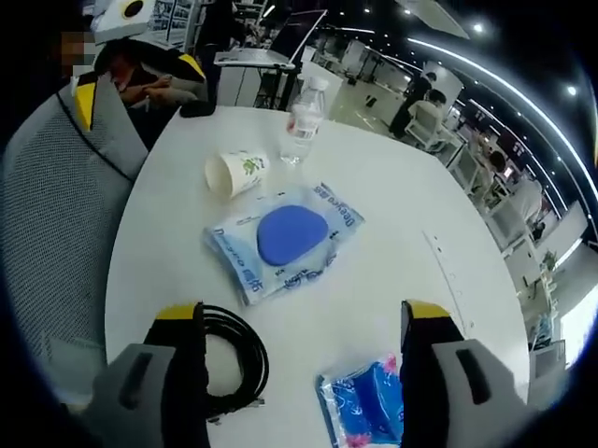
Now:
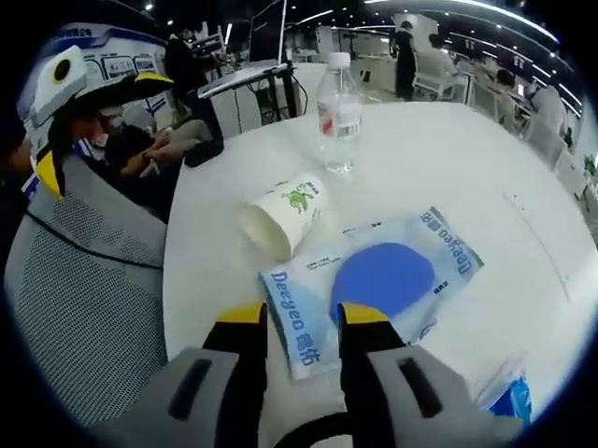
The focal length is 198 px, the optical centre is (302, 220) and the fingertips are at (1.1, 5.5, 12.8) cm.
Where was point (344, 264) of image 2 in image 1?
[266, 215]
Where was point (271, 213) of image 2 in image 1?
[229, 166]
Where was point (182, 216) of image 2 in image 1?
[163, 149]
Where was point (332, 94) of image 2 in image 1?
[301, 105]
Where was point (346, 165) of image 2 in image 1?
[295, 158]
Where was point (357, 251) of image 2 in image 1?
[274, 209]
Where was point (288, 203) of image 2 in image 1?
[241, 165]
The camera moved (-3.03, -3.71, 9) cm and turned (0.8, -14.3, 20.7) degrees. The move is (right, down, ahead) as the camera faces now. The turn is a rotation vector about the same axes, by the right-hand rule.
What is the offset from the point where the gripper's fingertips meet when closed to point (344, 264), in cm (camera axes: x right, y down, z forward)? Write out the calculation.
Same point in image 1: (266, 215)
Lens distortion: small
Corrected for the turn = (266, 215) rotated by (-0.8, 14.3, -20.7) degrees = (316, 222)
Shift in y = 222 - 264 = -42 px
Pixels from centre = 222 - 220 = 2 px
Depth = (focal length * move down - pixels from centre * move ahead) / shift = (198 * (-3.71) - 2 * 9) / (-42) = (-734.58 - 18) / (-42) = -752.58 / (-42) = 17.9 cm
Right of the camera ~ 3.9 cm
Down from the camera ~ 4.2 cm
From the fingertips = (right, down, depth) - fingertips = (3.9, 4.2, 17.9) - (1.1, 5.5, 12.8) = (2.8, -1.3, 5.1) cm
Between the fingers? no
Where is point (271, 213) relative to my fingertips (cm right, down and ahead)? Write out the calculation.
Same point in image 1: (229, 166)
Lens distortion: too large to triangulate
Depth by eye ~ 16.5 cm
Right of the camera = (x - centre x) * depth / focal length = (271 - 302) * 16.5 / 198 = -2.6 cm
Down from the camera = (y - centre y) * depth / focal length = (213 - 220) * 16.5 / 198 = -0.6 cm
From the fingertips = (right, down, depth) - fingertips = (-2.6, -0.6, 16.5) - (1.1, 5.5, 12.8) = (-3.7, -6.1, 3.7) cm
Between the fingers? no
